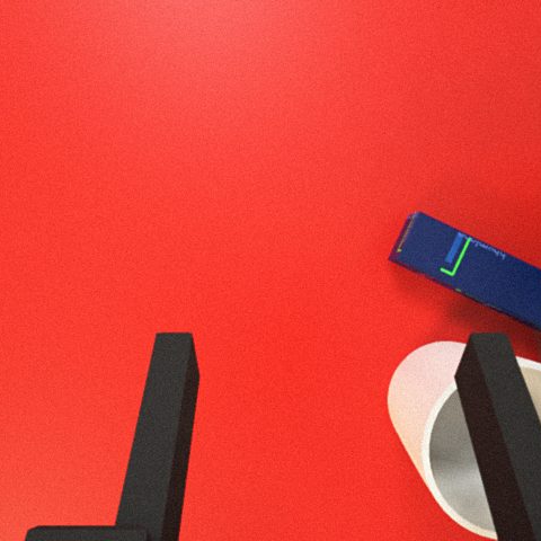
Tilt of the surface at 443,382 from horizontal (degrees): 89
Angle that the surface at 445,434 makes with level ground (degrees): 0
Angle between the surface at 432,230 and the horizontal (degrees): 0
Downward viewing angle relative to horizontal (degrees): 89
